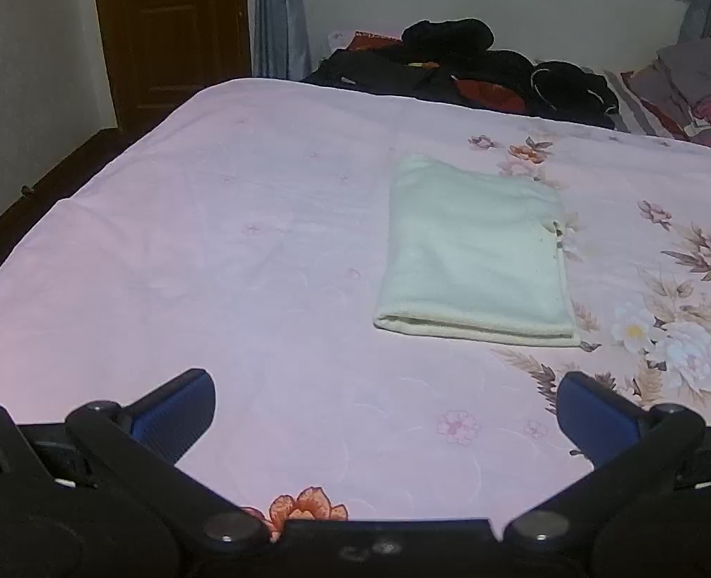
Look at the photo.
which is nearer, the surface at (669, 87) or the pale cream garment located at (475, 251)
The pale cream garment located at (475, 251)
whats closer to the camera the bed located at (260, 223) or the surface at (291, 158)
The bed located at (260, 223)
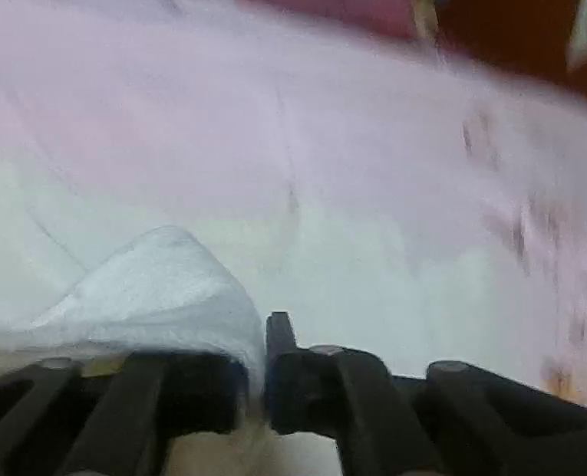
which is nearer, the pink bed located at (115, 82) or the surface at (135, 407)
The surface at (135, 407)
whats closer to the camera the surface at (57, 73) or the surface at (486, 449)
The surface at (486, 449)
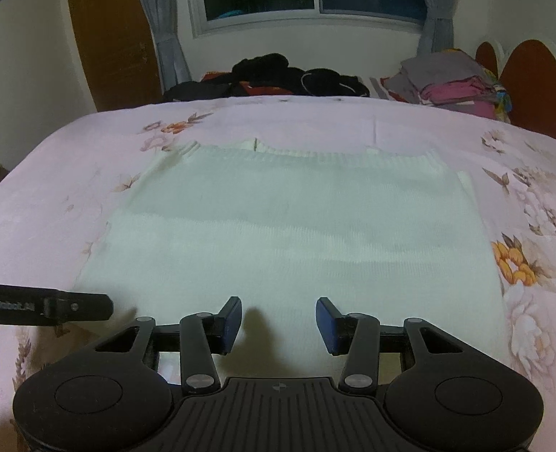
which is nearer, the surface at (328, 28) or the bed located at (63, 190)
The bed located at (63, 190)
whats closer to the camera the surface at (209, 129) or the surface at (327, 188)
The surface at (327, 188)
